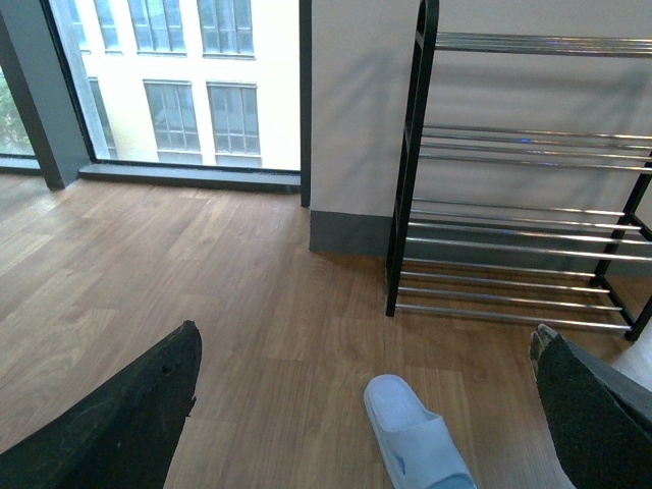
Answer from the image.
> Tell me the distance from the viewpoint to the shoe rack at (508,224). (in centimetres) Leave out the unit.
92.0
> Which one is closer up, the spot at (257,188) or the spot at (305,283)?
spot at (305,283)
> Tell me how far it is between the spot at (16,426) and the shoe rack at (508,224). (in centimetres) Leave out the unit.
99.5
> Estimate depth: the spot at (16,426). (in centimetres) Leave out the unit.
61.8
